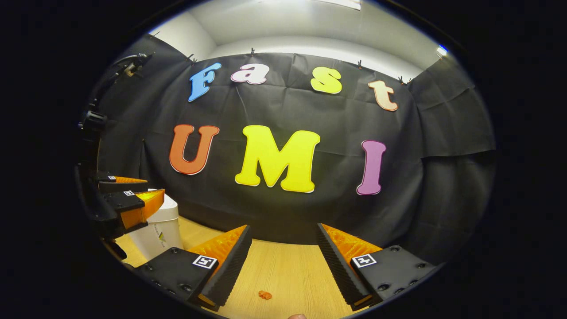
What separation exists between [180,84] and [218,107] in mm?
371

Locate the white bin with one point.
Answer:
(161,226)

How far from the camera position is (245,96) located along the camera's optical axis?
25.23 inches

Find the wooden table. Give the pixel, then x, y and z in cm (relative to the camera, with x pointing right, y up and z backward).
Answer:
(288, 270), at (1.5, -49.6, -41.9)

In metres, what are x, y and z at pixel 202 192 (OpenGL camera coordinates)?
(-0.408, -0.165, -0.601)

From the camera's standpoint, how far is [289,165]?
24.51 inches

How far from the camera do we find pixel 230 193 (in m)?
0.607

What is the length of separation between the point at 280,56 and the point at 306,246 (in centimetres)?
131.6

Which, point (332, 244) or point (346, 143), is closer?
point (332, 244)

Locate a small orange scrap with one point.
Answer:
(264, 294)

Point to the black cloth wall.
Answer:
[310,212]

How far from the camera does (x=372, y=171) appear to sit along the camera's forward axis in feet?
2.019

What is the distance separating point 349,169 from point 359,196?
172 millimetres

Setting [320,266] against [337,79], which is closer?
[320,266]

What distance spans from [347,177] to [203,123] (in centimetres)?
76.7

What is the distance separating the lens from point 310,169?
621mm

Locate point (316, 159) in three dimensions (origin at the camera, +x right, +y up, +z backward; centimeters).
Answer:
(14.2, 2.2, -62.4)

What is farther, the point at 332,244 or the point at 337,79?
the point at 337,79

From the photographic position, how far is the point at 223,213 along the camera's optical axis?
0.604 meters

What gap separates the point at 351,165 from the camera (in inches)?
24.42

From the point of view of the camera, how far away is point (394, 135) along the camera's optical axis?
2.056 ft
